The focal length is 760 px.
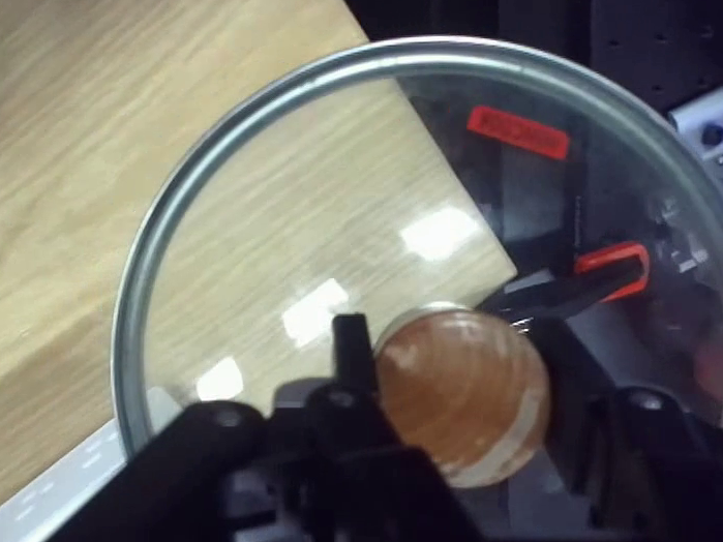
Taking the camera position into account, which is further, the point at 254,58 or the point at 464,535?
the point at 254,58

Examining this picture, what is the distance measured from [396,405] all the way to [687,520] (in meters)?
0.07

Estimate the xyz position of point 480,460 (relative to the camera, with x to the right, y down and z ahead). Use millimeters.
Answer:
(23, 37, 149)

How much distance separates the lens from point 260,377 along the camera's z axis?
36.9 centimetres

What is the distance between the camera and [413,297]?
37.8 cm

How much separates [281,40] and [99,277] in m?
0.13

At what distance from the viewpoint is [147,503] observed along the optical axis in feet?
0.32

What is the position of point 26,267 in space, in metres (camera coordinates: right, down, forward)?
(-0.148, -0.002, 0.327)

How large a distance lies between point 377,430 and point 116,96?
24.6 centimetres

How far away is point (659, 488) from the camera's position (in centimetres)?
9.8

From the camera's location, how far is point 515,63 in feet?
0.72

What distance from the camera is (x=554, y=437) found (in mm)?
155

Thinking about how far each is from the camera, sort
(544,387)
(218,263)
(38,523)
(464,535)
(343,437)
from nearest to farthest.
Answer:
1. (464,535)
2. (343,437)
3. (544,387)
4. (38,523)
5. (218,263)

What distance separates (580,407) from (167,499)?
0.08 m

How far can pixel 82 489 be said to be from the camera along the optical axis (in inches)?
12.08

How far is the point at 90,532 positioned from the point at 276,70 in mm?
267

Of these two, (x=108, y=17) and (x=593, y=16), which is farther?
(x=593, y=16)

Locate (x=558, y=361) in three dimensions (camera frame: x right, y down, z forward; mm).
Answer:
(39, 18, 154)

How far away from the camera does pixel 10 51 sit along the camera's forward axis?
302mm

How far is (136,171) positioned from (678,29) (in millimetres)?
274

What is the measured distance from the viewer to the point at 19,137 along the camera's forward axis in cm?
31.1

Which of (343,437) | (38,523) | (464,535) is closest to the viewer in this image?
(464,535)
